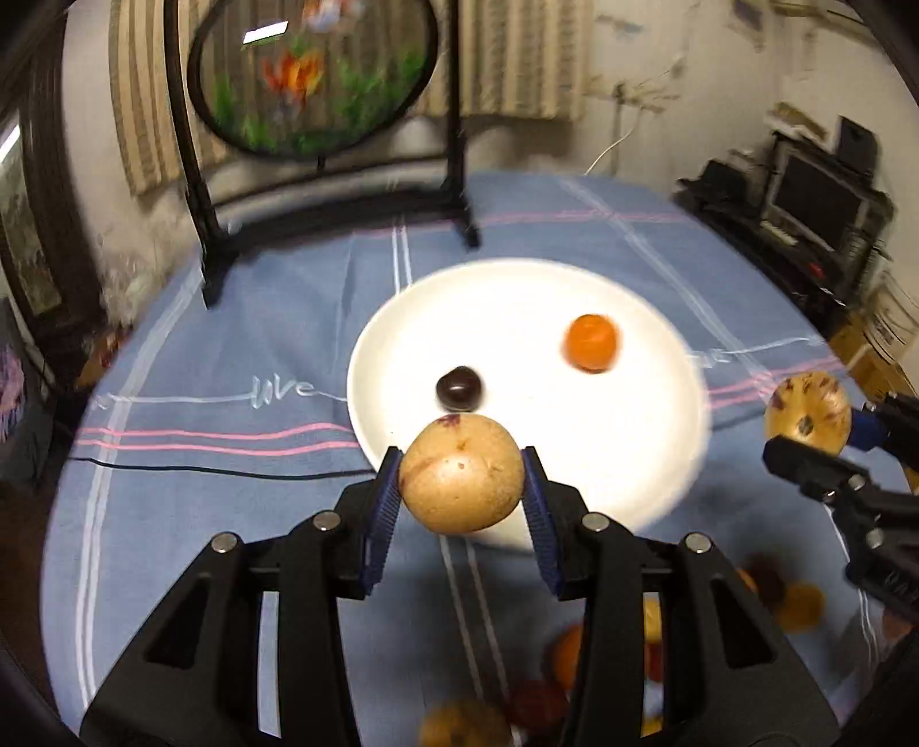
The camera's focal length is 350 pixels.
Q: In the OpenGL convention, where the camera looks down the negative z axis, which object has a z value nearer to zero, the orange at column 591, row 341 or the tan round fruit at column 460, row 473?
A: The tan round fruit.
Q: Cropping in from just one edge, from which edge, bottom or top, would the tan round fruit at column 460, row 473 survive longer than the orange at column 591, row 341?
A: Top.
Q: Which wording, farther from or closer to, turns 'the orange at column 591, row 341 is ___ the lens than the tan round fruit at column 460, row 473' into an incorrect statement?
A: Closer to.
Q: Cropping away the lower part of the picture bit by bit, which of the orange at column 591, row 341 or the tan round fruit at column 460, row 473 is the last to remain?
A: The orange.
